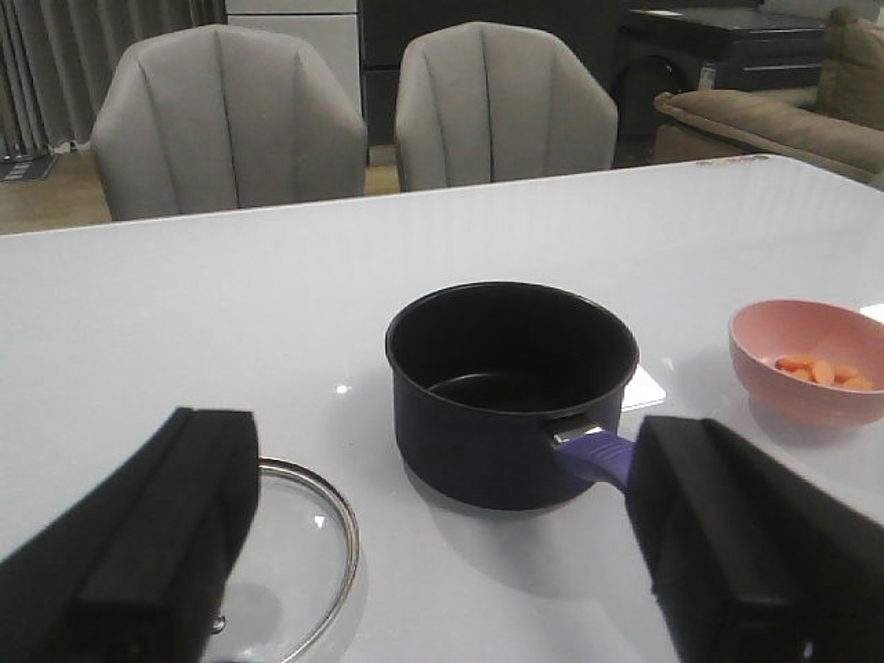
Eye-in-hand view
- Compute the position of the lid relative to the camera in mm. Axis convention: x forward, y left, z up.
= (394, 88, -163)
